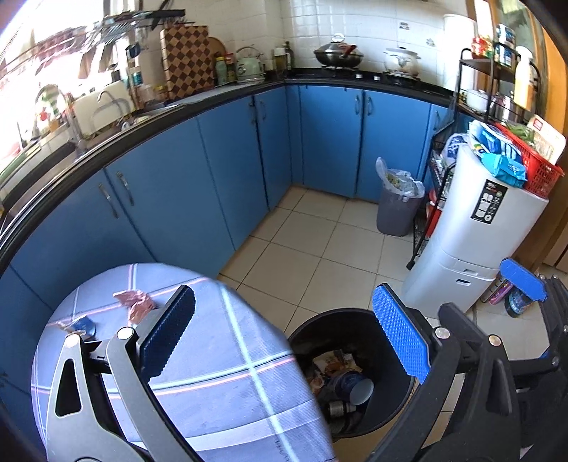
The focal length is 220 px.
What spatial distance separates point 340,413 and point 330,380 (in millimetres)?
90

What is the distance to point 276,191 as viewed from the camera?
4.456 ft

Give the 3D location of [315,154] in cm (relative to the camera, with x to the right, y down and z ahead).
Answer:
(20.4, -47.1, 132.3)

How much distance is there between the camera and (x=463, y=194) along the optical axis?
469mm

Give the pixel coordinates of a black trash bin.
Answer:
[397, 398]

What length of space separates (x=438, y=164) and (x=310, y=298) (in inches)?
33.75

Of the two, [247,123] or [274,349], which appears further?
[247,123]

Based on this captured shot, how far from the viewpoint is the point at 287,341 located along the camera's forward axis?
0.826 feet

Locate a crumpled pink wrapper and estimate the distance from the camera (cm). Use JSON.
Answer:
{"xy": [136, 302], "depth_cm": 26.5}

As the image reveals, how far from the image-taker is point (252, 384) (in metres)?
0.205

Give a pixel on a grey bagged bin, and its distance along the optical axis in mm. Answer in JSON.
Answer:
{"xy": [397, 206], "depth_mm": 1025}

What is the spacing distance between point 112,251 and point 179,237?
0.900 feet

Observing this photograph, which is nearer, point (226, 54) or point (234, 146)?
point (234, 146)

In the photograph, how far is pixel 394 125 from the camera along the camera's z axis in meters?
0.980

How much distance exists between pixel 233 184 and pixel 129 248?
539 mm

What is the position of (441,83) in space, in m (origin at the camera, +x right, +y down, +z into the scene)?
(1.110, -1.018, 0.976)

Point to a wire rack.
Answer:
(496,89)

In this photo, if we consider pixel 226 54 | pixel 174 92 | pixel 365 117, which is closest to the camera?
pixel 174 92

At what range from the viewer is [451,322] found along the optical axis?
0.289 ft

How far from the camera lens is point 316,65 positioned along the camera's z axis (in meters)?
1.340

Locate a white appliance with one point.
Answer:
(475,231)

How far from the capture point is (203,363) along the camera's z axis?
0.733ft

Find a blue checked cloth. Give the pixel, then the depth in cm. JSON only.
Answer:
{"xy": [228, 372], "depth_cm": 21.6}
